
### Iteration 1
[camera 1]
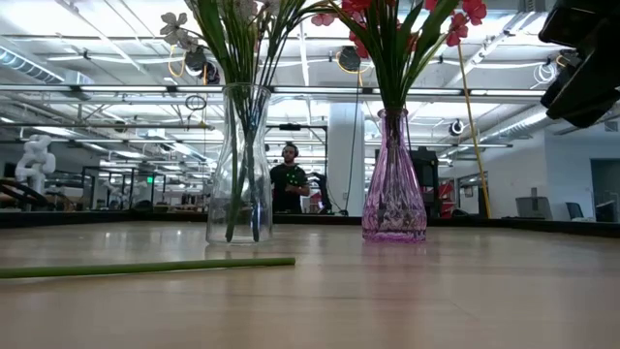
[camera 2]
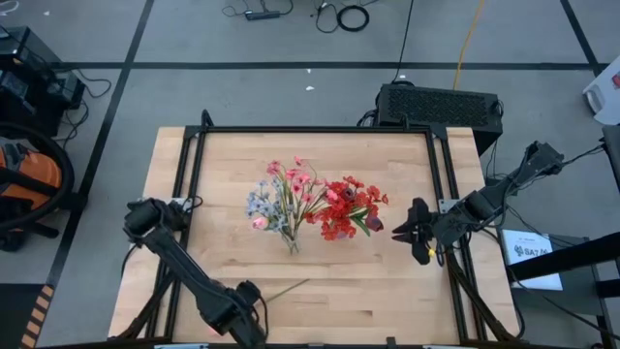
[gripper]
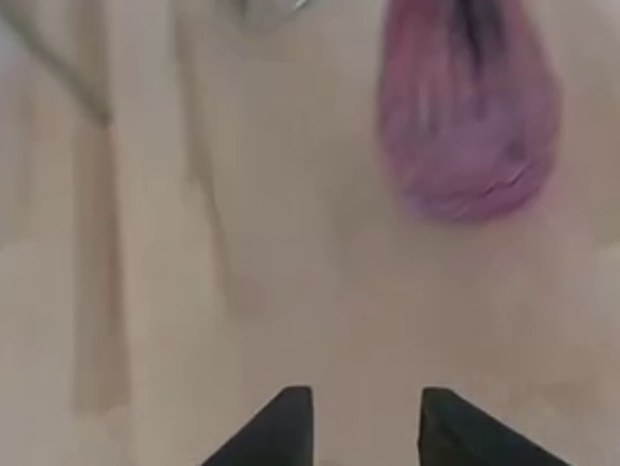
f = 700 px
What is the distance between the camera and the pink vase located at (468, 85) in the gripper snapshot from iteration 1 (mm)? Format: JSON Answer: {"result_mm": 234}

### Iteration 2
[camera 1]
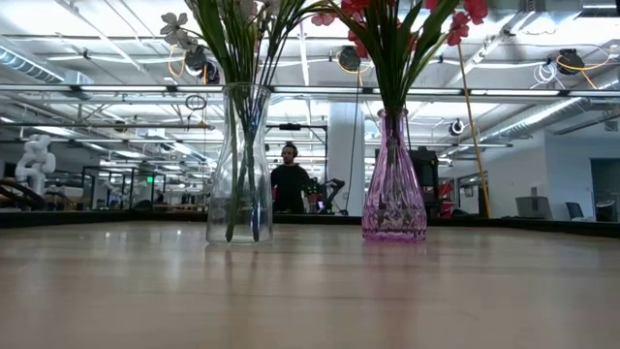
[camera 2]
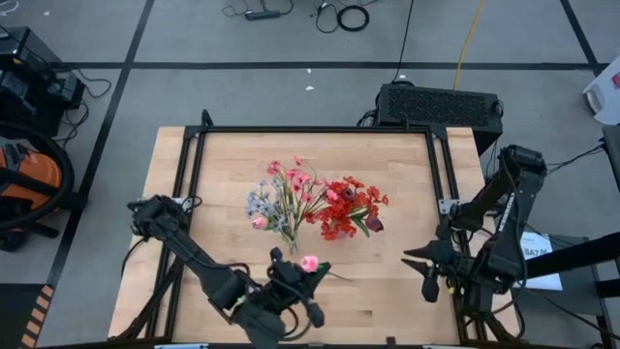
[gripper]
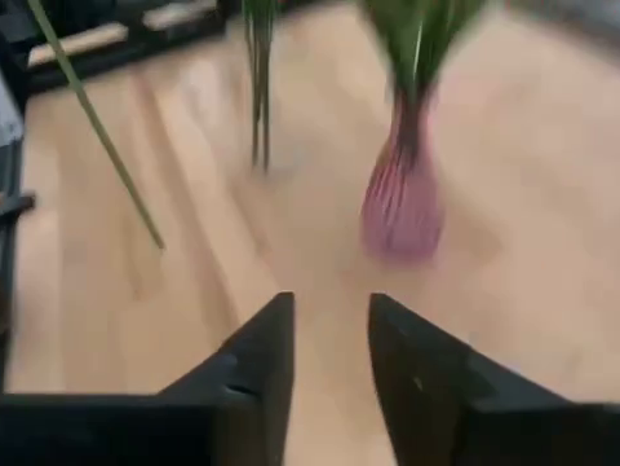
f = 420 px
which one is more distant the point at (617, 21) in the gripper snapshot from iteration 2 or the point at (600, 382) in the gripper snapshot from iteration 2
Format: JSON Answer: {"result": "point at (617, 21) in the gripper snapshot from iteration 2"}
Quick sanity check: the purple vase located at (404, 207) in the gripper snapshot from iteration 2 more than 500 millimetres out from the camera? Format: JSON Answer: {"result": false}
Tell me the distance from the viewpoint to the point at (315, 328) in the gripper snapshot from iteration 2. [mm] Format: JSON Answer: {"result_mm": 321}
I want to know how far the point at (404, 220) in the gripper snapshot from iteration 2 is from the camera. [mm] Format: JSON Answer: {"result_mm": 332}
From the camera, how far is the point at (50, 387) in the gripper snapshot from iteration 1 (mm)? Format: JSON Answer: {"result_mm": 283}
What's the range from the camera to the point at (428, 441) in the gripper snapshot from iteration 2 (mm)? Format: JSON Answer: {"result_mm": 70}
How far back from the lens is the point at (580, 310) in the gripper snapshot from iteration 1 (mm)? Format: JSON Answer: {"result_mm": 240}
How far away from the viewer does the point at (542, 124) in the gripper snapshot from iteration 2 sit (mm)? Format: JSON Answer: {"result_mm": 450}
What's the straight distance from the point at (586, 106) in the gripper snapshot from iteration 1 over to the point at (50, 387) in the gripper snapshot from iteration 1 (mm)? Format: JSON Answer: {"result_mm": 249}
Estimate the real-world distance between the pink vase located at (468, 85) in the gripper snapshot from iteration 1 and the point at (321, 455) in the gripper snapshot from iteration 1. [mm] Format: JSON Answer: {"result_mm": 136}
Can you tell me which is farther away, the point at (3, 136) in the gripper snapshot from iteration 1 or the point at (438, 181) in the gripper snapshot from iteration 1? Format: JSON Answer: {"result": "point at (3, 136) in the gripper snapshot from iteration 1"}
